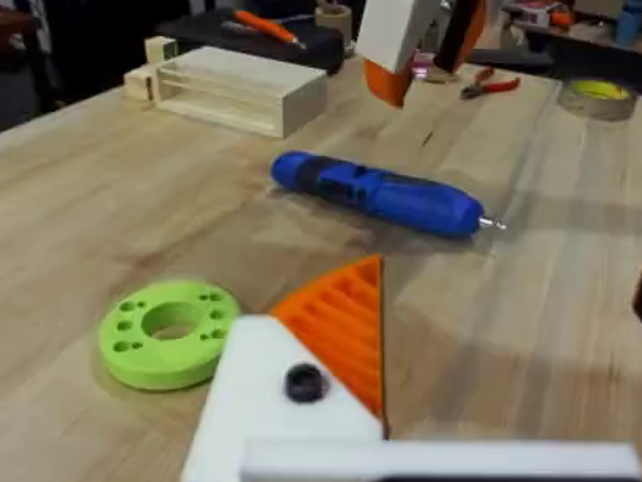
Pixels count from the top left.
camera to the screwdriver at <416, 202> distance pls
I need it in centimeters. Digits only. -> 49.7
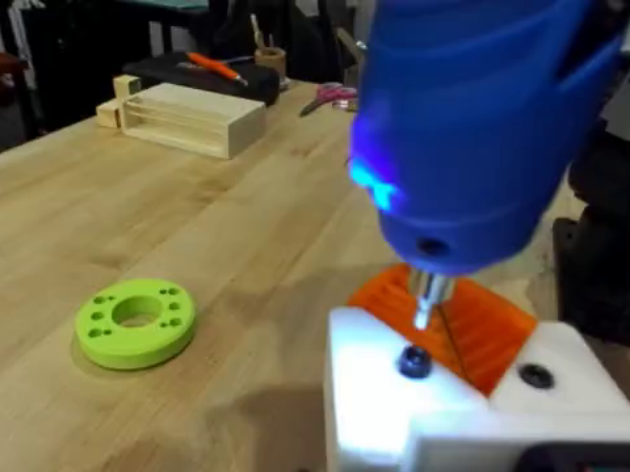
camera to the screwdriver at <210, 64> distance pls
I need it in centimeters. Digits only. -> 81.3
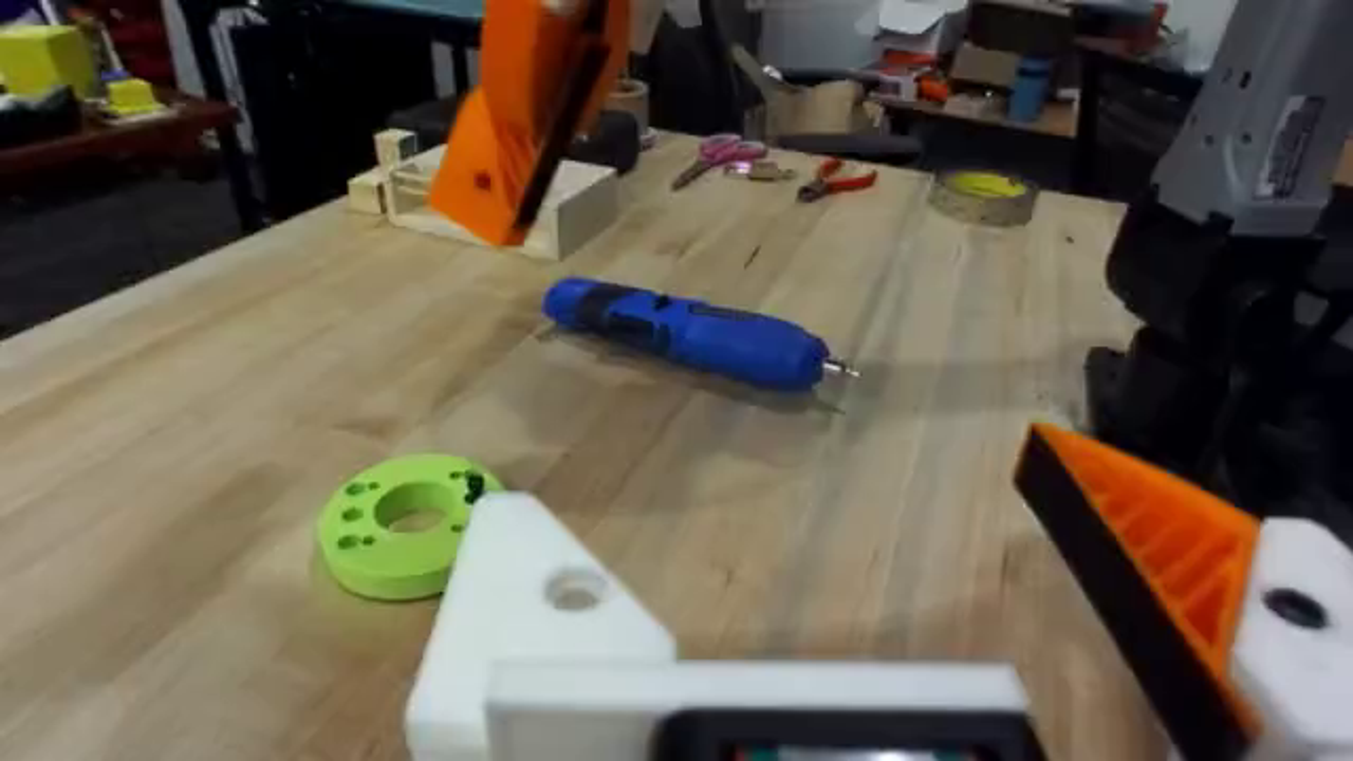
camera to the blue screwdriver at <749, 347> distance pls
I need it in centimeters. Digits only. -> 49.4
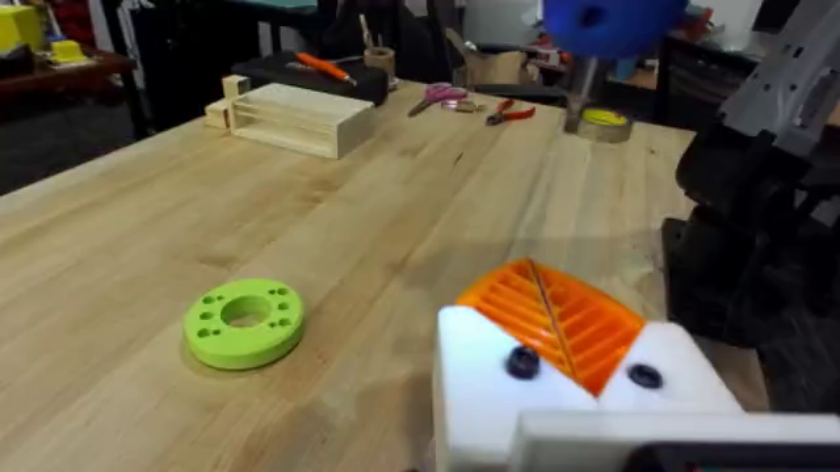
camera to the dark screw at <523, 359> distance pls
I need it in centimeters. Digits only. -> 11.2
